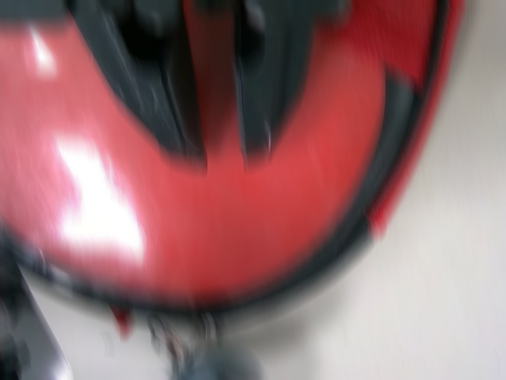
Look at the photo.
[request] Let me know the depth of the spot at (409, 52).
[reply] Approximately 78 mm.
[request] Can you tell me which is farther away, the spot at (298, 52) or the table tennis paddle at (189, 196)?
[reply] the table tennis paddle at (189, 196)
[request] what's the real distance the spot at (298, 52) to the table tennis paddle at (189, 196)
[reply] 75 mm
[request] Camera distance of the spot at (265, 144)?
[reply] Depth: 83 mm.
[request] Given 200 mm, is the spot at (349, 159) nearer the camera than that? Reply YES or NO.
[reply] YES
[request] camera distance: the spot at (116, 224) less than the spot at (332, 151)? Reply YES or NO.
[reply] NO
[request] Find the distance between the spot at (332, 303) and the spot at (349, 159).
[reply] Best guess: 99 mm.
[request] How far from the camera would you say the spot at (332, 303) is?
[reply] Around 168 mm.
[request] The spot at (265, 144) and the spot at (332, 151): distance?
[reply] Close to 27 mm.
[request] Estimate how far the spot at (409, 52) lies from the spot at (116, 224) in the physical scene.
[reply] roughly 121 mm
